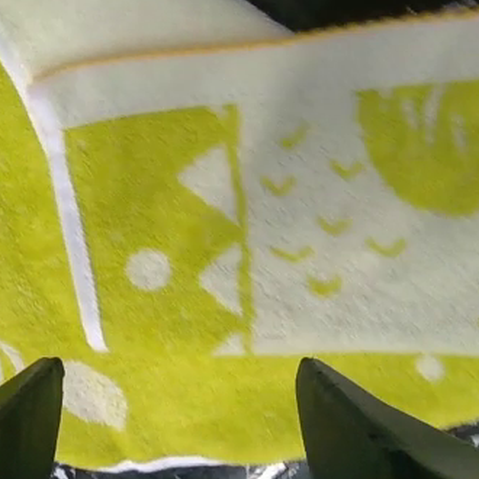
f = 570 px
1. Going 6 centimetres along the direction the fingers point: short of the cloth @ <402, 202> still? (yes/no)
no
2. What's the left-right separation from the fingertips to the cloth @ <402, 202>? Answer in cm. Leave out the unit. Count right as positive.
6.4
